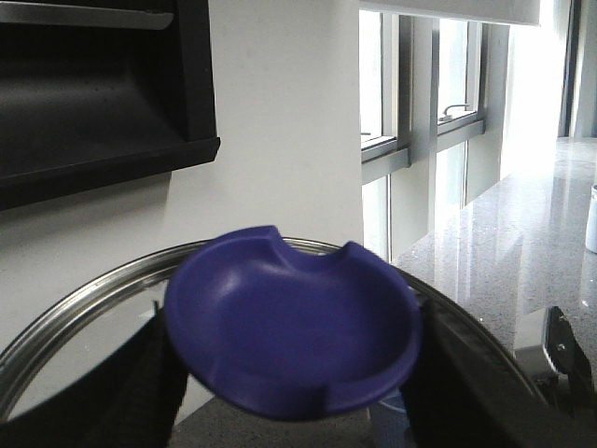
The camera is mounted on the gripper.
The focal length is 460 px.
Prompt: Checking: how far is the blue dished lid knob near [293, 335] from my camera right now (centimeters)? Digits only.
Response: 10.9

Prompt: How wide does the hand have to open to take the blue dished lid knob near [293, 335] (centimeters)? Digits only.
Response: 5.8

